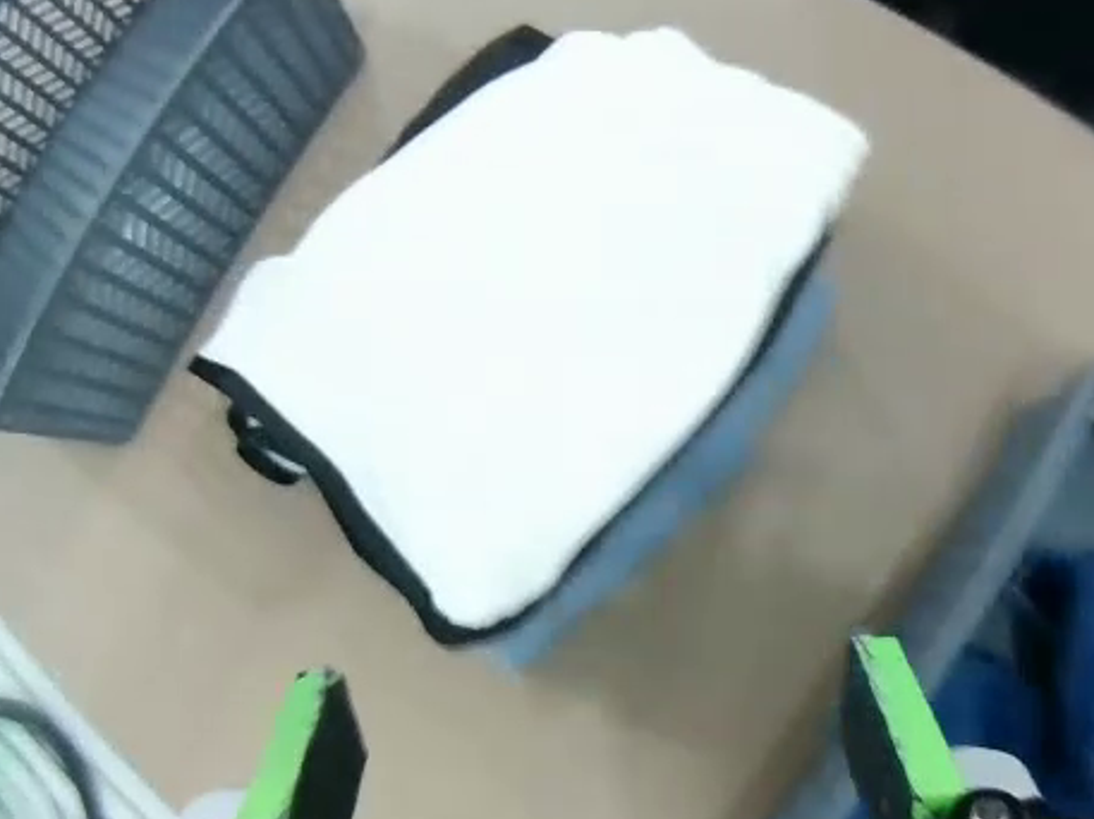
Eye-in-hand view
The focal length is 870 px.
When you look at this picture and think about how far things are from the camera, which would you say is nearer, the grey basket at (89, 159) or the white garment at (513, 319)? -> The white garment.
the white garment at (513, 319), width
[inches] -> 9.1 in.
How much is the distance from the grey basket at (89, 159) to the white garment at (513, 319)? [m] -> 0.375 m.
